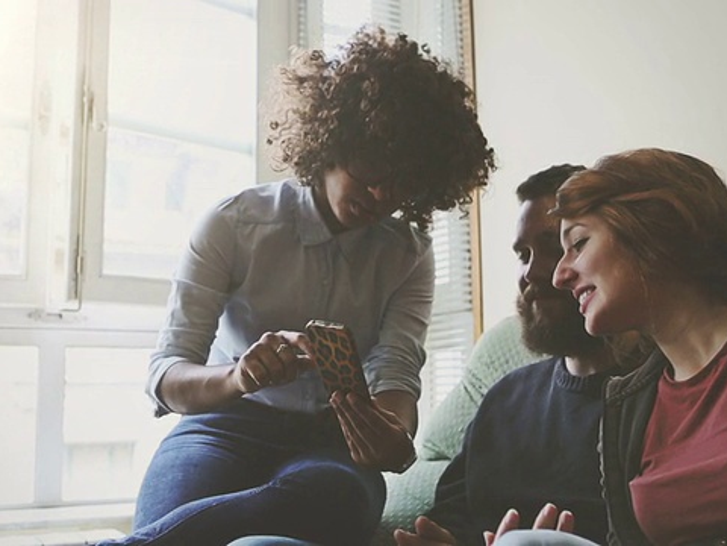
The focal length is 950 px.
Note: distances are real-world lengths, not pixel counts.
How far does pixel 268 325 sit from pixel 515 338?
1.77 ft

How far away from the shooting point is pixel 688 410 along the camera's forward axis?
1.17 m

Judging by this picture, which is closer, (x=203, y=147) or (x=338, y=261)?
(x=338, y=261)

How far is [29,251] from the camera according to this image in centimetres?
236

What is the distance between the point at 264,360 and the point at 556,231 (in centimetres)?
53

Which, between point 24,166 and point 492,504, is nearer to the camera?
point 492,504

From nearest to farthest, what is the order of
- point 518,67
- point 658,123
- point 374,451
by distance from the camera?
1. point 374,451
2. point 658,123
3. point 518,67

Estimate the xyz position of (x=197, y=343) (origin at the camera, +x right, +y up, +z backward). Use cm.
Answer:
(-28, -12, -161)

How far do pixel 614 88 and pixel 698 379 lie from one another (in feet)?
3.99

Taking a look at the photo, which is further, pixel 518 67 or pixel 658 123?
pixel 518 67

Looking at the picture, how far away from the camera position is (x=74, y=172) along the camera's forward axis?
2.37m

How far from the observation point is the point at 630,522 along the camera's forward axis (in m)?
1.18

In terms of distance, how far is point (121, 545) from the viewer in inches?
46.9

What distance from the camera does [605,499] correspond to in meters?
1.26

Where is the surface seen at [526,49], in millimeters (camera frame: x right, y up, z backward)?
(424, 582, -2498)

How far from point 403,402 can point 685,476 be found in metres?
0.62

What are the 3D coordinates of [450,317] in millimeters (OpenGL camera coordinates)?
(244, -125, -2682)

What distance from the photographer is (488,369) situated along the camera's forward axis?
1.91 metres

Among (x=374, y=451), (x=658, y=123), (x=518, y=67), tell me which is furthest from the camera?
(x=518, y=67)

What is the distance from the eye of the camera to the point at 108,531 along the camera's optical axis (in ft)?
7.55

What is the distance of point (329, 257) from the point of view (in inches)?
65.7

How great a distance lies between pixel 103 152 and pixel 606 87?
4.12 feet

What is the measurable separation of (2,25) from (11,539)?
4.08ft
